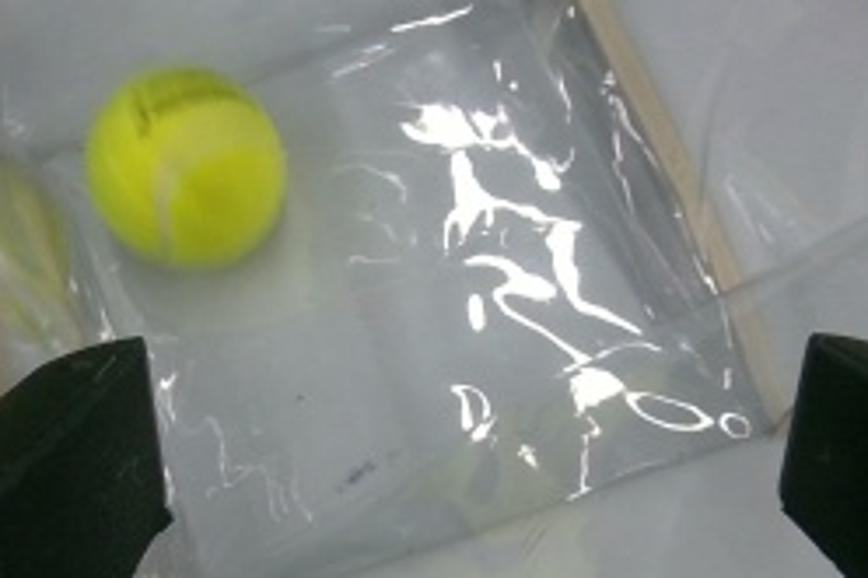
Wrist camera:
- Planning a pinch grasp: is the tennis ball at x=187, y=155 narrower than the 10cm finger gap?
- yes
